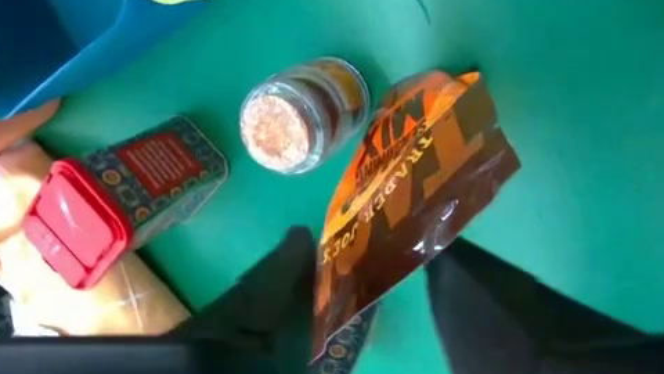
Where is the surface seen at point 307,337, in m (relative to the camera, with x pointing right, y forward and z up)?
(-0.005, 0.086, -0.028)

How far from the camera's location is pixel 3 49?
9.36 inches

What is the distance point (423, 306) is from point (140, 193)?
0.152 m

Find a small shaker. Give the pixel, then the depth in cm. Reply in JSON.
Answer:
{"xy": [302, 111], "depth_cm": 16.9}

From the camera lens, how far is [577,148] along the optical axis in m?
0.181

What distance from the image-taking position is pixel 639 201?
18.0cm

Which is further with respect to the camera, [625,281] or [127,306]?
[127,306]

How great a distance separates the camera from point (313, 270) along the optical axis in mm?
87

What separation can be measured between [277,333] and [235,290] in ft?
0.045

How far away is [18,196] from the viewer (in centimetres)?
29.8

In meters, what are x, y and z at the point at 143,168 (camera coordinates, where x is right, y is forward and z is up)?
(-0.090, 0.213, 0.009)

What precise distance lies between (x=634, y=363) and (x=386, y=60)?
0.560 feet

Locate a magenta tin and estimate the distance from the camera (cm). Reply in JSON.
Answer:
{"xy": [125, 187], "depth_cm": 20.2}

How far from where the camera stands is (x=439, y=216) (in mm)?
81

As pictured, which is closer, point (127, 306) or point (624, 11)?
point (624, 11)

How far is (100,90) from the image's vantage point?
26.9 cm

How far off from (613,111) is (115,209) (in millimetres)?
208

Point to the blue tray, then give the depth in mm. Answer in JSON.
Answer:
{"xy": [20, 29], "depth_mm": 247}

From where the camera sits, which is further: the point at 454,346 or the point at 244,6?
the point at 244,6

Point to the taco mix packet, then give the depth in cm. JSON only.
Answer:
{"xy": [419, 187], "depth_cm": 8.2}

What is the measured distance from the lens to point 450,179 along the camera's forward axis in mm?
83
